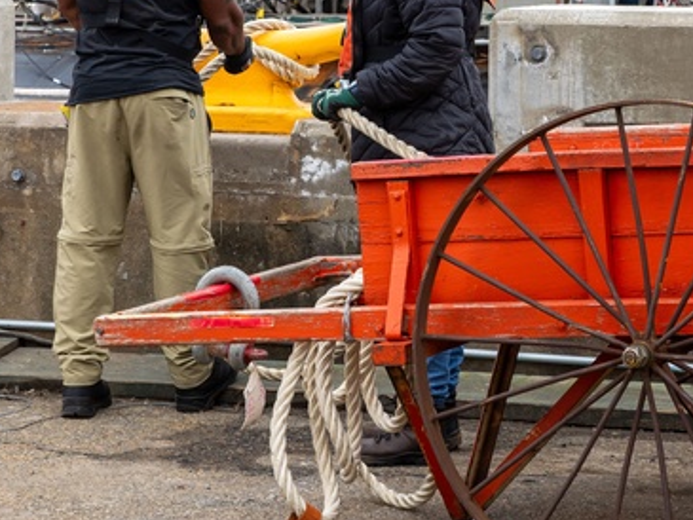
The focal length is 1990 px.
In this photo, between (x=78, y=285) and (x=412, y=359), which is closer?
(x=412, y=359)

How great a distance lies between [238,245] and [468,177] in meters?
2.59

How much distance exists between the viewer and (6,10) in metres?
8.37

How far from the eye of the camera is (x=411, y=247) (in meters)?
5.08

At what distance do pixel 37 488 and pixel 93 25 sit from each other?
5.60 ft

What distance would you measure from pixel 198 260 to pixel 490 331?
2169 mm

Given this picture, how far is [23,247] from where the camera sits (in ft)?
25.4

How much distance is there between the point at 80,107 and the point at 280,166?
0.82 meters

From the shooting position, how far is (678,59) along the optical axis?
21.9ft

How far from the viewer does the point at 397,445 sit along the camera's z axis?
628cm

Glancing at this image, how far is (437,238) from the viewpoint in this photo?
493 cm

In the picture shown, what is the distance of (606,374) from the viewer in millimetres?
5083

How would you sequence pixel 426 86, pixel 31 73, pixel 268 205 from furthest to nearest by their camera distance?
pixel 31 73, pixel 268 205, pixel 426 86

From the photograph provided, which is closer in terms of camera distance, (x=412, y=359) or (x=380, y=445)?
(x=412, y=359)

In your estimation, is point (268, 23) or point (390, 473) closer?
point (390, 473)

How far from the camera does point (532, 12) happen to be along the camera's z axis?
681cm

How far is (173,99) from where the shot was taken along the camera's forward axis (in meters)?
6.89

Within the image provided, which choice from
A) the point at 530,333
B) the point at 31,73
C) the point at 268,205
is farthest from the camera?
the point at 31,73

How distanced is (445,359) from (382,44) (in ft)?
3.26

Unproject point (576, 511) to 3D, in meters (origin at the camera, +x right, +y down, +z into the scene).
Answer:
(0.65, 0.72, 5.67)

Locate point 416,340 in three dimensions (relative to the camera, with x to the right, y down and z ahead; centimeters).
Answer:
(18, 20, 499)

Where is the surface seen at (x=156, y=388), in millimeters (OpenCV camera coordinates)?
(-659, 446, 7154)

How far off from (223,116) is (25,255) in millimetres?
1454
